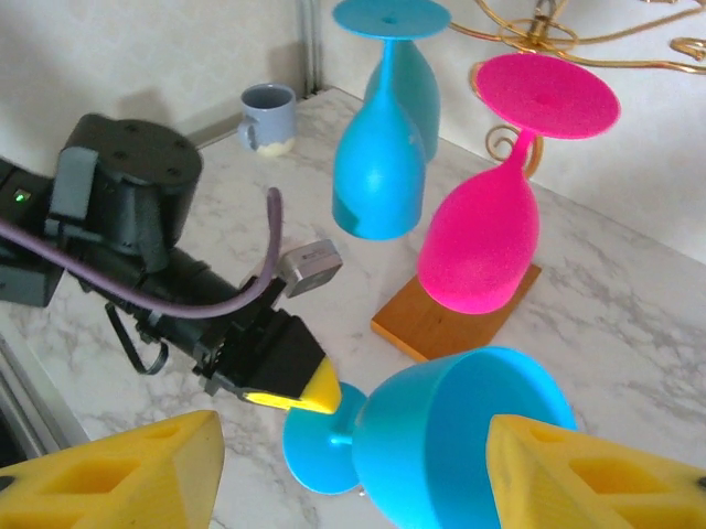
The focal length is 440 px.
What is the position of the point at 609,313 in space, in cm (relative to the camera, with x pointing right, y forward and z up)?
(32.6, 54.8, -5.8)

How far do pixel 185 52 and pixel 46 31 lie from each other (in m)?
0.21

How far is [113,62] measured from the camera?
0.66 m

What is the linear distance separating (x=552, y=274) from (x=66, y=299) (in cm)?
63.1

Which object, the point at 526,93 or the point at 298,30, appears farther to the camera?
the point at 298,30

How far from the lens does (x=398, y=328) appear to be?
0.50 meters

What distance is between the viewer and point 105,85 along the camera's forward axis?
2.181ft

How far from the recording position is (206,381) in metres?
0.29

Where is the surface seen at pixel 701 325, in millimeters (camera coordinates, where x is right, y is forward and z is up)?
(436, 538, -72)

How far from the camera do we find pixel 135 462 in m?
0.07

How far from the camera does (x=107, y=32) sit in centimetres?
62.9

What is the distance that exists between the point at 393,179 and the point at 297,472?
21.6 centimetres

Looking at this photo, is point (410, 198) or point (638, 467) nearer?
point (638, 467)

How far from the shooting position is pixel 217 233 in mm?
624

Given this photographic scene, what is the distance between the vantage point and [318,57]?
918 mm

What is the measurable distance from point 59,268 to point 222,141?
22.36 inches

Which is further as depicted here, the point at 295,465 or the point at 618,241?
the point at 618,241
